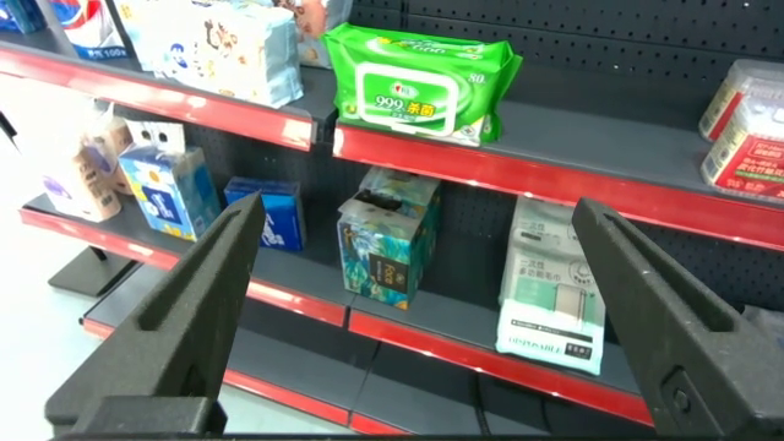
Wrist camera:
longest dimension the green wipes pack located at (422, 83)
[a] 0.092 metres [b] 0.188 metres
b
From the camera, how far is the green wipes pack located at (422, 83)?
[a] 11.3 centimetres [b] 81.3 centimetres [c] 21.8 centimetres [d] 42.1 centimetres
d
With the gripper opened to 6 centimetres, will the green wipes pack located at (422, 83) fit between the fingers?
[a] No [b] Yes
a
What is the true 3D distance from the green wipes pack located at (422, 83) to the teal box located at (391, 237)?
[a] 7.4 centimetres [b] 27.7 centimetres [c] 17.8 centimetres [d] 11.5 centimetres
b
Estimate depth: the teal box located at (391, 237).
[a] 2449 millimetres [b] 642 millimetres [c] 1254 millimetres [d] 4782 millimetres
b
